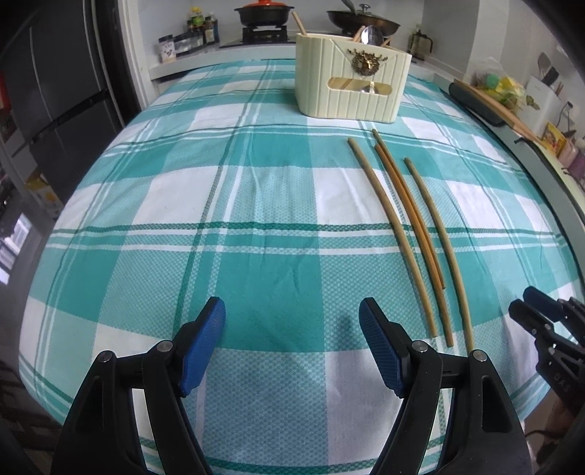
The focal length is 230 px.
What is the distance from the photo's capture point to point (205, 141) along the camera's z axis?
0.252 meters

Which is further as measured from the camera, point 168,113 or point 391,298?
point 168,113

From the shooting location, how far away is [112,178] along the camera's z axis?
0.220 metres

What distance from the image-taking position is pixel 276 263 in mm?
158

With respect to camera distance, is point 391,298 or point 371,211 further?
point 371,211

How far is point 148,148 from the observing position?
0.829 feet

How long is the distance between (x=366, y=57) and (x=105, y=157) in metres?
0.409

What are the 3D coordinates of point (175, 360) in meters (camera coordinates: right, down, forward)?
(-0.043, 0.044, 0.068)

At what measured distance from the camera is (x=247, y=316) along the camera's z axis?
0.445ft

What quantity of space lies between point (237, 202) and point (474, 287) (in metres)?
0.221

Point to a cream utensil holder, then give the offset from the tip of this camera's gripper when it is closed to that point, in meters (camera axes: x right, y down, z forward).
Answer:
[351,86], offset (0.083, -0.246, 0.115)

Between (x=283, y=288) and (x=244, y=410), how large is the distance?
3.29 inches

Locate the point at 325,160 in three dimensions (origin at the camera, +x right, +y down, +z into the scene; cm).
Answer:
(3.7, -8.7, 22.7)

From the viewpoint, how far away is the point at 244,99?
334 millimetres

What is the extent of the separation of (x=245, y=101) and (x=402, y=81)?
0.829ft

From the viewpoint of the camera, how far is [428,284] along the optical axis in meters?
0.148

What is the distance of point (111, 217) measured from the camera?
0.600 ft

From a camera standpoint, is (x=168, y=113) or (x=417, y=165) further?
(x=168, y=113)
